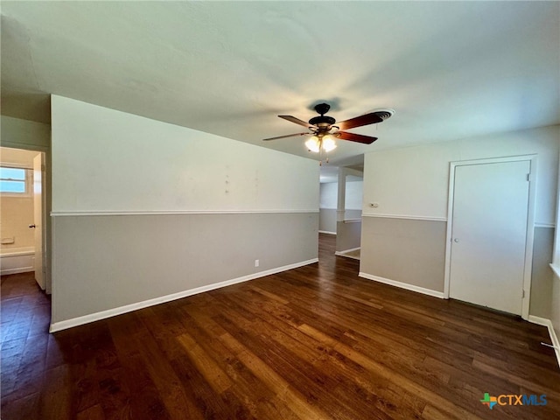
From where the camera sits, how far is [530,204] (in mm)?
2752

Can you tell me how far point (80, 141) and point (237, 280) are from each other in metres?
2.85

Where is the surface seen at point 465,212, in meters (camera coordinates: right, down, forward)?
(2.73, 0.03, 3.23)

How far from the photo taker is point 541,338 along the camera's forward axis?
2408 millimetres

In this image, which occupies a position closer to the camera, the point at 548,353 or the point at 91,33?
the point at 91,33

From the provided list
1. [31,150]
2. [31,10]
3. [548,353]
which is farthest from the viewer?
[31,150]

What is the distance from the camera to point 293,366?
75.2 inches

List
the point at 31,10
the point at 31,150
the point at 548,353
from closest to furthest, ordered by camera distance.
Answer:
the point at 31,10 → the point at 548,353 → the point at 31,150

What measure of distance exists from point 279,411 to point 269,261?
2882mm

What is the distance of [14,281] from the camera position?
3689mm

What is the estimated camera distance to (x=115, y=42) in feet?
4.84

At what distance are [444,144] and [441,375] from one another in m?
3.11

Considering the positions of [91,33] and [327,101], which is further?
[327,101]

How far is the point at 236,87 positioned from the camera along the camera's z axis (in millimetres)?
1983

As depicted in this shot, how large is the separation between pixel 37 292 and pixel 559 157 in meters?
7.19

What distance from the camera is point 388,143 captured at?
3.58 meters

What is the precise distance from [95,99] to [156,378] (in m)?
2.76

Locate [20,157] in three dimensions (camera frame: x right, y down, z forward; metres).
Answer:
(-4.96, -1.00, 4.22)

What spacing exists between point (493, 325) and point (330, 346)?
2.13m

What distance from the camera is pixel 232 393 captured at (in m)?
1.63

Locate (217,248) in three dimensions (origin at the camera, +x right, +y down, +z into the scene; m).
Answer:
(-1.02, 0.64, 3.61)

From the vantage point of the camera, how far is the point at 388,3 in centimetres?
113

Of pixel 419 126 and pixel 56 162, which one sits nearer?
pixel 56 162
